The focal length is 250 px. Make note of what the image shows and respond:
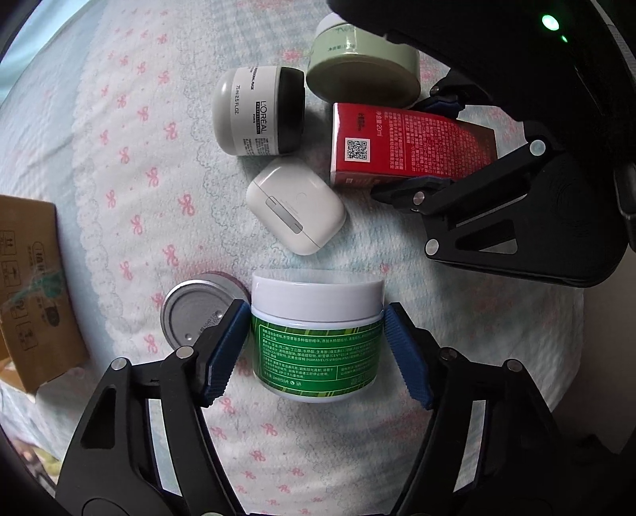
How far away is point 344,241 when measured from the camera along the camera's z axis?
147 millimetres

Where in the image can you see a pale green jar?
[362,68]

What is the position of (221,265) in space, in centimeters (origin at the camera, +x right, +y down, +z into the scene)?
(-6.2, 1.4, 14.7)

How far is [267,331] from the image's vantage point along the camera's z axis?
0.102m

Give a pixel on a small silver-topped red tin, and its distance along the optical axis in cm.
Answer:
(199,314), 12.4 cm

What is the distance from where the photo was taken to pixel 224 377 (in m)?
0.080

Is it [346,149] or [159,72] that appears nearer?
[346,149]

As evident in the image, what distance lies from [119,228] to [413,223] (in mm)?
212

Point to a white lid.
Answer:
(318, 299)

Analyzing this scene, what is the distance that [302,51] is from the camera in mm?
143

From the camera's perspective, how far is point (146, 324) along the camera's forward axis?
14.3cm

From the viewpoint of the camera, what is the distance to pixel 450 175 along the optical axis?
0.108m

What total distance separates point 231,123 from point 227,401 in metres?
0.182

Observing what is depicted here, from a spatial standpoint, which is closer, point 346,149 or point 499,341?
point 346,149

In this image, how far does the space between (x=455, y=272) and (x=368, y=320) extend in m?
0.086

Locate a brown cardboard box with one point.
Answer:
[32,286]

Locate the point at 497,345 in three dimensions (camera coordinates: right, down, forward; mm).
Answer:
(150, 86, 151)

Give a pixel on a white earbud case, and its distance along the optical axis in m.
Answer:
(296,205), 0.136 m

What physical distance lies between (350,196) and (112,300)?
0.201 m

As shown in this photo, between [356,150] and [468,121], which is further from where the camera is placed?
[468,121]

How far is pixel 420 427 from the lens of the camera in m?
0.147

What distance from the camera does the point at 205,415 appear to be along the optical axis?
14.2cm
